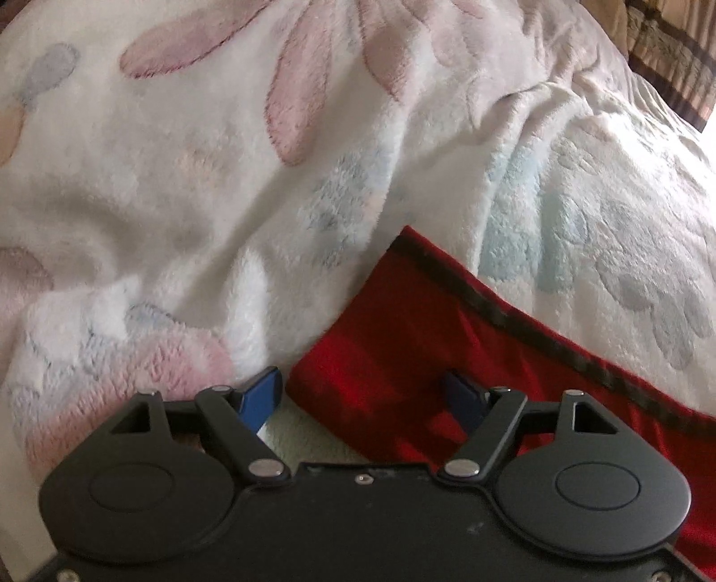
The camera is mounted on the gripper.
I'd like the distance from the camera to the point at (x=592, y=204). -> 24.9 cm
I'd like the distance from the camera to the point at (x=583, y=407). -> 7.9 cm
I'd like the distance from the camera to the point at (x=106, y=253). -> 13.4 cm
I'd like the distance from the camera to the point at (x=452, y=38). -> 22.6 cm
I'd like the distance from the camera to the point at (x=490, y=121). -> 24.9 cm
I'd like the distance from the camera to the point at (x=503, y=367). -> 16.4 cm
